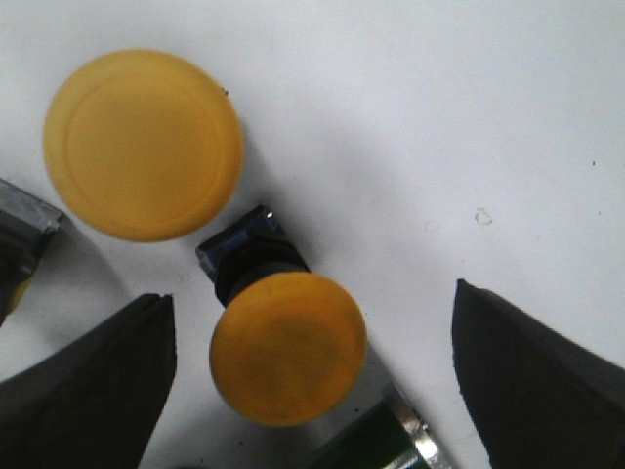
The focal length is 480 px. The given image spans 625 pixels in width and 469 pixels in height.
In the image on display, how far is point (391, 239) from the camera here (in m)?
0.20

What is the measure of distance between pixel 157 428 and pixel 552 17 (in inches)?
8.76

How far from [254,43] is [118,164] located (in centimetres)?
9.0

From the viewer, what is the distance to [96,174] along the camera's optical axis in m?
0.09

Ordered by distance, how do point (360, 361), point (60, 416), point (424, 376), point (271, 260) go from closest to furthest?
point (60, 416) < point (360, 361) < point (271, 260) < point (424, 376)

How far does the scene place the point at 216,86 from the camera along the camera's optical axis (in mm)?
98

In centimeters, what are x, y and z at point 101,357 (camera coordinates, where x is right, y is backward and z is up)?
(-3.6, -8.1, -2.4)

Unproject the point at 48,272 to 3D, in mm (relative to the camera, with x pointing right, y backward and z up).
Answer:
(-93, -169, -21)

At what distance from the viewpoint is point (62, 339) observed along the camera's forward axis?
17.4 centimetres

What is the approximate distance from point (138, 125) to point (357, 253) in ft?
0.39

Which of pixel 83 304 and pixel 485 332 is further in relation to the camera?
pixel 83 304

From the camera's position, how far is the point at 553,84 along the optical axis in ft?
0.65

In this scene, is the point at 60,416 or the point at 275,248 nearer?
the point at 60,416

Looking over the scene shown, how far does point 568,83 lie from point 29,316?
8.88 inches

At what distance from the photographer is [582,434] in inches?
2.78

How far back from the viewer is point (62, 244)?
168mm

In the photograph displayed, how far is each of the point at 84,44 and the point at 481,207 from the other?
0.528 ft

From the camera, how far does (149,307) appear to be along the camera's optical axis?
0.10 metres

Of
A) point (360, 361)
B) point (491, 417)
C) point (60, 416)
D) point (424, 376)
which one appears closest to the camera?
point (60, 416)

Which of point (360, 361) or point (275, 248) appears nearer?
point (360, 361)

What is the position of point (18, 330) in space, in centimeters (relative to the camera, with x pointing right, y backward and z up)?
(-10.4, -17.0, -4.2)

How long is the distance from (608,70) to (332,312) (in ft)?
0.56

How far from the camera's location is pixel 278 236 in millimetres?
174
